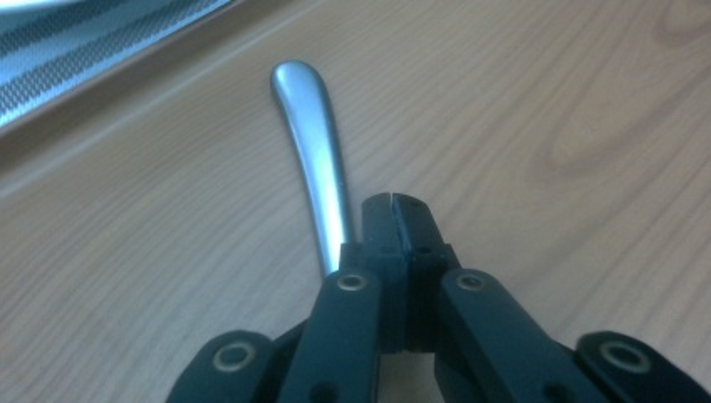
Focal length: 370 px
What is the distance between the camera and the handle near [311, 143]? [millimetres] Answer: The camera is 123 mm from the handle near [311, 143].
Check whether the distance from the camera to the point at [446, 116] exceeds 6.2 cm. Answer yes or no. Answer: yes
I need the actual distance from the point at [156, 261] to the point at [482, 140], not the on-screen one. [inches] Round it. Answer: 5 in or so.
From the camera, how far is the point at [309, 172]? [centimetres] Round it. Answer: Its depth is about 12 cm.
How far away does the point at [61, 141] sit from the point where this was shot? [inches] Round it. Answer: Close to 5 in.
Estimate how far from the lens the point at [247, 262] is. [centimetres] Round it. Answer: About 11 cm.
